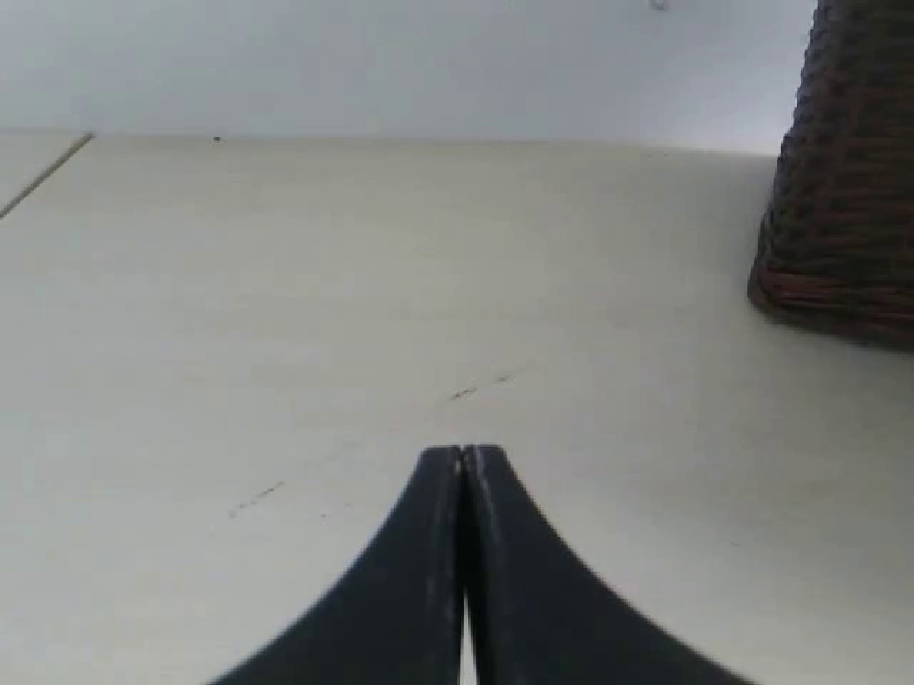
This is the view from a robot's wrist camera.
1. How far away along the pointing direction is the dark wicker basket @ (833,270) from the gripper fingertips (centimeters)?
The axial distance from the jaws to the dark wicker basket @ (833,270) is 30.8 cm.
2. Check: the dark wicker basket @ (833,270) lies to the left of the end effector?
Nope
